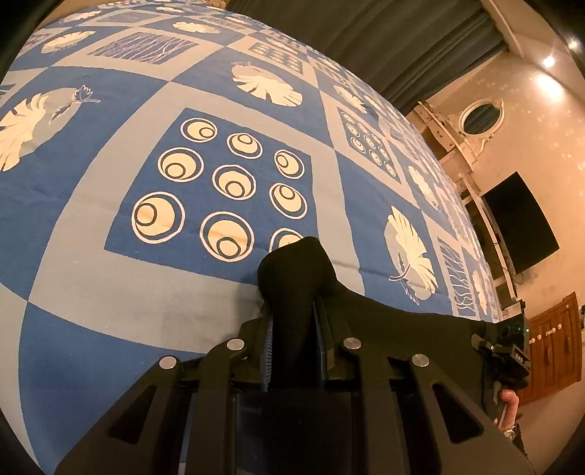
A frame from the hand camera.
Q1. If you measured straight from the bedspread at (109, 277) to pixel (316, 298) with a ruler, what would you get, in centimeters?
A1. approx. 10.9 cm

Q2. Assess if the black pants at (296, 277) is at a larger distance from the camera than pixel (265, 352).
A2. yes

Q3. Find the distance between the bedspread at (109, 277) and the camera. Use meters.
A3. approx. 0.085 m

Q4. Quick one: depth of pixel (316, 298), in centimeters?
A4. approx. 11.0 cm

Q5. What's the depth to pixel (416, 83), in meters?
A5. approx. 1.993 m

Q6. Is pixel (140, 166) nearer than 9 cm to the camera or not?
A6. no

